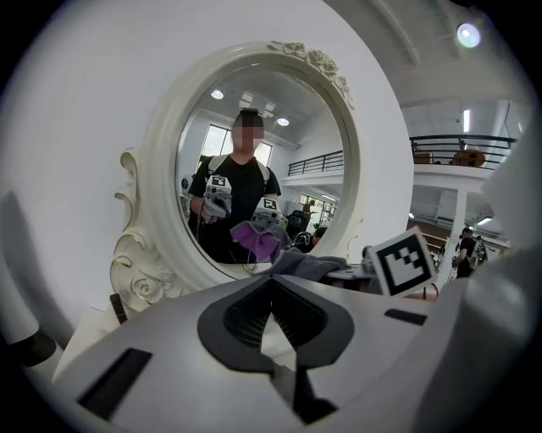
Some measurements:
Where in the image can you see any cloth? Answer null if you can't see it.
(309, 264)
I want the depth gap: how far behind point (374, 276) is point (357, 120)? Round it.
Point (357, 120) sits 19 centimeters further back.
